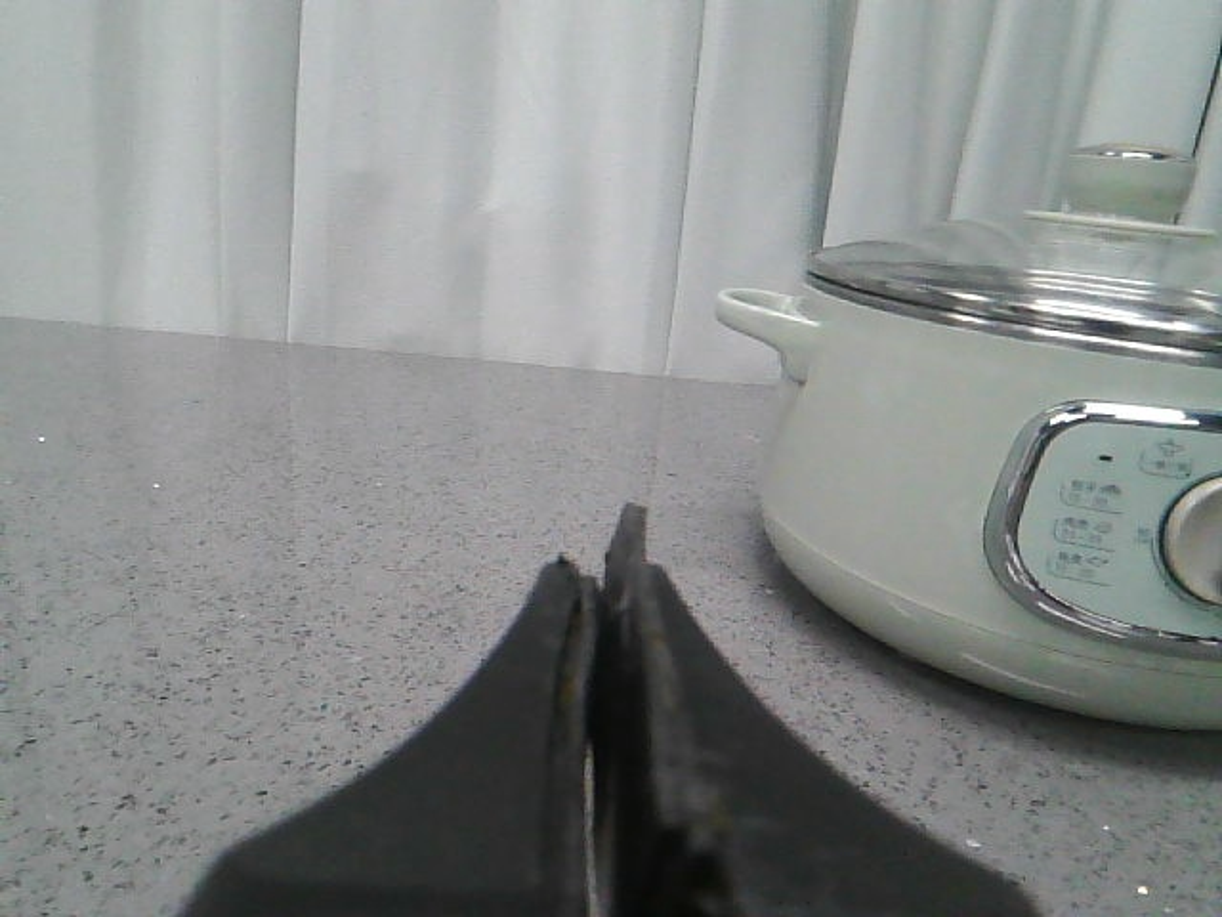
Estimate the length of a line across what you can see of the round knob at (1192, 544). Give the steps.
Actual span ~ 3.1 cm
Edges: (1192, 488), (1192, 593)
Apparent span = 593 - 488 = 105 px
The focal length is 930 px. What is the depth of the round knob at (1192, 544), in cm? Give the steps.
Distance from the camera = focal length * actual span / apparent span = 930 * 3.1 / 105 = 27.5 cm
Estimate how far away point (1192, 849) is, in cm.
26.2
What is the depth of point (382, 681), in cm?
31.1
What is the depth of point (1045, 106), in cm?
74.8
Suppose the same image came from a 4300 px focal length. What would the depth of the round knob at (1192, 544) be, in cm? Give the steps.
Distance from the camera = focal length * actual span / apparent span = 4300 * 3.1 / 105 = 127.0 cm
